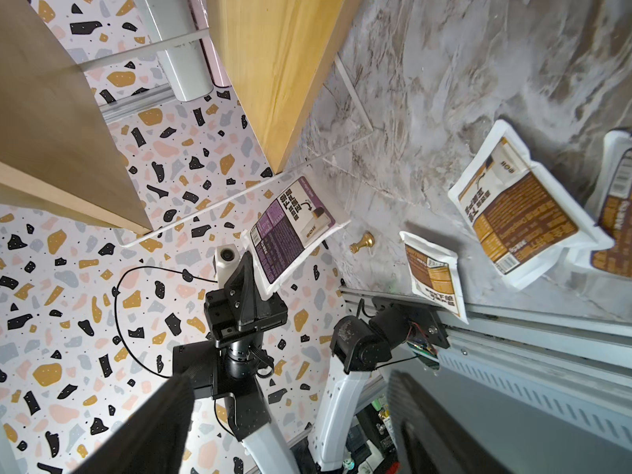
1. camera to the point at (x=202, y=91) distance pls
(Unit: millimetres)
The depth is 477 mm.
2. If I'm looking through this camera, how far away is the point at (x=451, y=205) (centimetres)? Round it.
Depth: 33 cm.
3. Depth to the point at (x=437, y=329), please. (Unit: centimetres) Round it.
Maybe 45 cm.
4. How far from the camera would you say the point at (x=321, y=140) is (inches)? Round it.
Depth: 22 in.
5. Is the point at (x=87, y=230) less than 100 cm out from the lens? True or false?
True.
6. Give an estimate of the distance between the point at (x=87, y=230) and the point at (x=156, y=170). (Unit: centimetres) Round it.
Around 24 cm, point to point.
